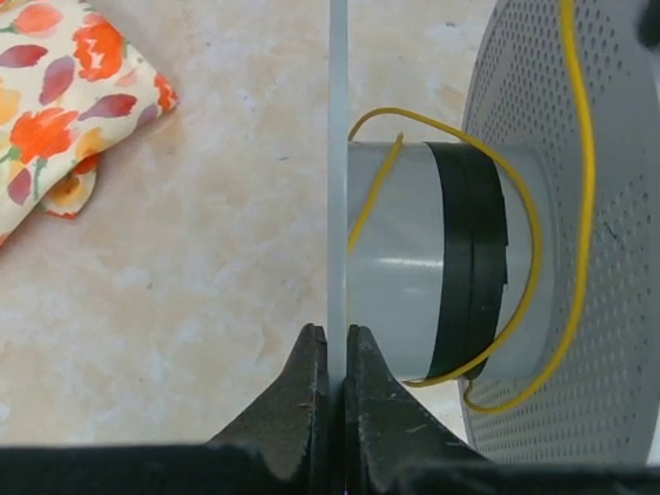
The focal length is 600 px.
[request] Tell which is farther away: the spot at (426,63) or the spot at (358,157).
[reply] The spot at (426,63)
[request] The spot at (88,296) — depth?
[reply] About 41.9 cm
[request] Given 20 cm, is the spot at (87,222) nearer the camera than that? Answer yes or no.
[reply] No
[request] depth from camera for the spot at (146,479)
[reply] About 3.2 cm
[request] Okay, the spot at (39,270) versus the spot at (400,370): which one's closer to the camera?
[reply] The spot at (400,370)
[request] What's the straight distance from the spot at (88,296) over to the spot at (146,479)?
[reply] About 41.9 cm
